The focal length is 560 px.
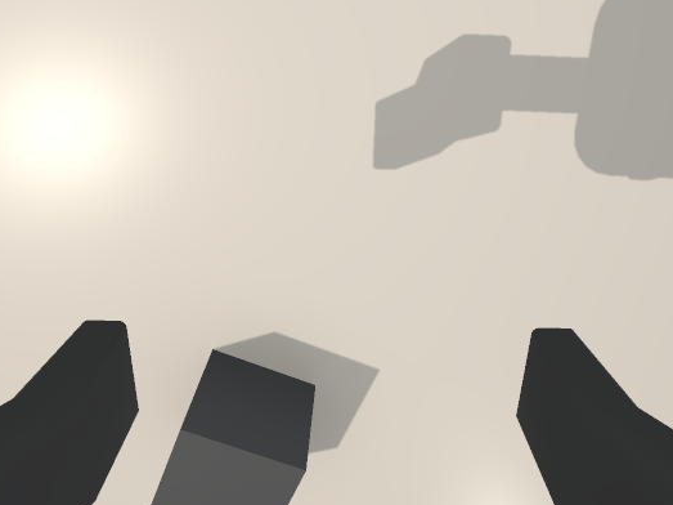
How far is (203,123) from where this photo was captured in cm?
18.8

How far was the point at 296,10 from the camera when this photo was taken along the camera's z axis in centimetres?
17.2

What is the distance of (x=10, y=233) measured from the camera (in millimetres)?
209

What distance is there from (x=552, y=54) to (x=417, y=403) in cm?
14.4

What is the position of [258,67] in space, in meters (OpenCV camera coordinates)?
(-0.025, -0.060, 0.180)

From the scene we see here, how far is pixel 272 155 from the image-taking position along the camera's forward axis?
192mm

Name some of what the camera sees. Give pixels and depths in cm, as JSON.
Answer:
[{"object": "block", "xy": [237, 454], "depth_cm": 19.2}]

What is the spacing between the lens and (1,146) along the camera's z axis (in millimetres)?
195

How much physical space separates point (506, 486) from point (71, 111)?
23.5 centimetres

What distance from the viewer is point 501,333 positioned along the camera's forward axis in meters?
0.22

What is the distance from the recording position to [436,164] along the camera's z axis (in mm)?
191

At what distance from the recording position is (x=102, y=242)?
0.687ft

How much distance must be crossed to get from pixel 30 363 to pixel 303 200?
0.446 feet

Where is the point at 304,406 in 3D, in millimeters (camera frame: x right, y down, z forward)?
(-12, 60, 221)
